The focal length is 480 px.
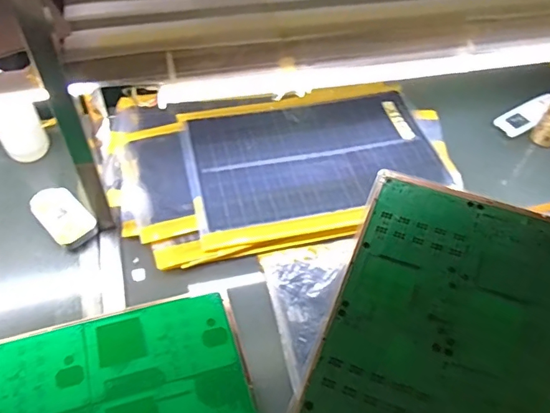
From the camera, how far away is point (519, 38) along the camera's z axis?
0.699 m

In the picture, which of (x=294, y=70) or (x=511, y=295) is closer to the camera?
(x=511, y=295)

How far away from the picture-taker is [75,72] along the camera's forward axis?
53.4cm

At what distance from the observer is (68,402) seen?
59.9cm

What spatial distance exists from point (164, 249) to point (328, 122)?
41.5cm

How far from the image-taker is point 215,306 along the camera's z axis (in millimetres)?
703

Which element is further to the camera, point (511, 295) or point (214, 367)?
point (214, 367)

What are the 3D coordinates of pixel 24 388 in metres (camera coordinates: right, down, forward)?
(-0.321, 0.234, 0.600)

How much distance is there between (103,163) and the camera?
0.853 m

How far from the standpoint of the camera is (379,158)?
0.891m

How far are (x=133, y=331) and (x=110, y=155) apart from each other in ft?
1.145

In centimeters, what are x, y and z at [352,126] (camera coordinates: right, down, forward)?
(15.2, -15.7, 94.4)

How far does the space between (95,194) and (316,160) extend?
1.277ft

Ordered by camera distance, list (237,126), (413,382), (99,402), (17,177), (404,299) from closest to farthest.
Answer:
1. (413,382)
2. (404,299)
3. (99,402)
4. (17,177)
5. (237,126)

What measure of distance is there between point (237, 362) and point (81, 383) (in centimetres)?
20.6

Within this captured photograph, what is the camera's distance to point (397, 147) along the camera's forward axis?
90.8cm

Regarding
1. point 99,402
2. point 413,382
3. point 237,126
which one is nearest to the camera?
point 413,382

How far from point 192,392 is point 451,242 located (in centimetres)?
38.3

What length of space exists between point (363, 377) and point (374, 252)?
0.149 m

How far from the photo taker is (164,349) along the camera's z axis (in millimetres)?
654

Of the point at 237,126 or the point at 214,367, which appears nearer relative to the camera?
the point at 214,367

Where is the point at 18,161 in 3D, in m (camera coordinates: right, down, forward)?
(-0.440, -0.078, 0.802)

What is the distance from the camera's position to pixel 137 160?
84.1 centimetres
